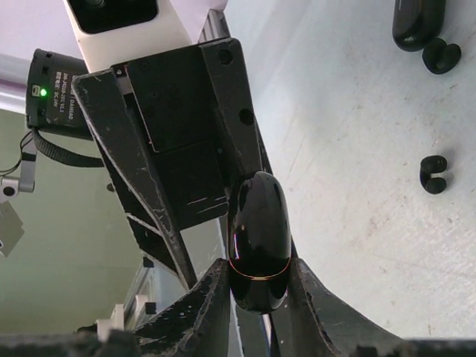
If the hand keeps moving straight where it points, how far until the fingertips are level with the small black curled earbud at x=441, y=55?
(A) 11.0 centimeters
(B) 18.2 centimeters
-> B
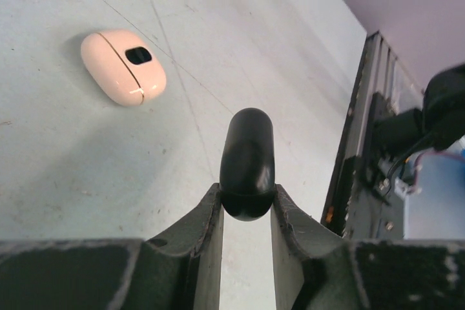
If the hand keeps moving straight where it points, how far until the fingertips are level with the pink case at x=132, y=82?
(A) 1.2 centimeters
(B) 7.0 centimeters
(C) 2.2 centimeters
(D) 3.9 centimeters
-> B
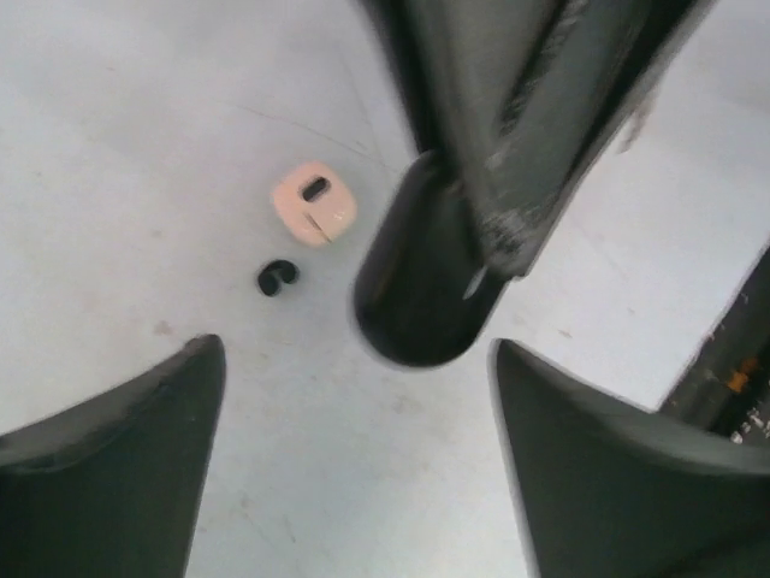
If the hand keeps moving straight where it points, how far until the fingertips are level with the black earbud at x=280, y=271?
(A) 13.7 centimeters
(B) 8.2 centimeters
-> A
